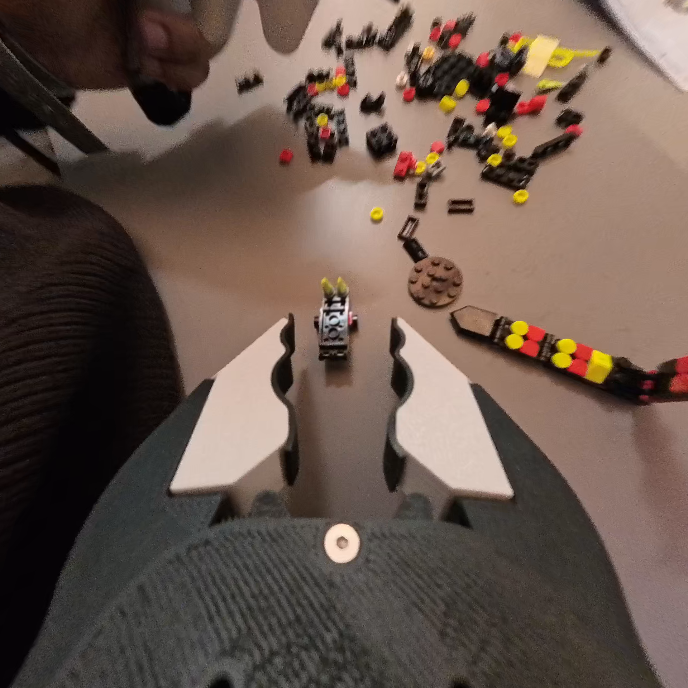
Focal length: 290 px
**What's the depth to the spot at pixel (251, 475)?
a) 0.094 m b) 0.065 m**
b

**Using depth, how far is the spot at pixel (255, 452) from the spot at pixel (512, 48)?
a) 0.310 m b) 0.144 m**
a

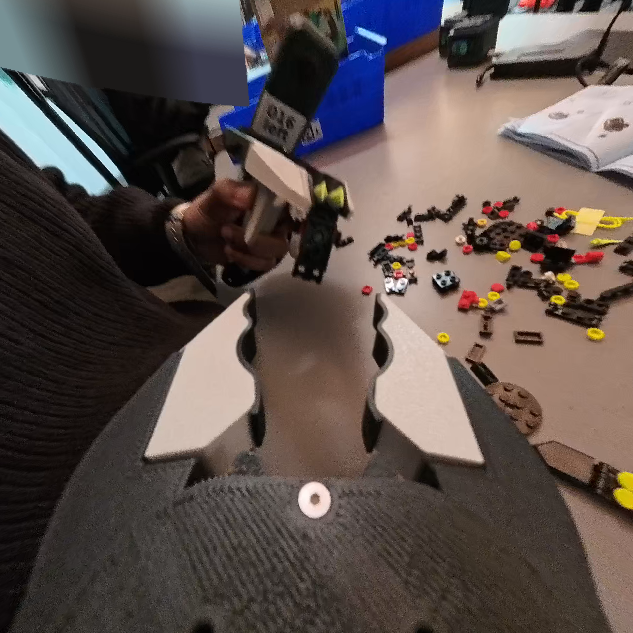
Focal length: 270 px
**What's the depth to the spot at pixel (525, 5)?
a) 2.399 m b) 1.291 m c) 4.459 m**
a

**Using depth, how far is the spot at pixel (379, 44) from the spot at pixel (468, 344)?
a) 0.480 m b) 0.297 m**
a

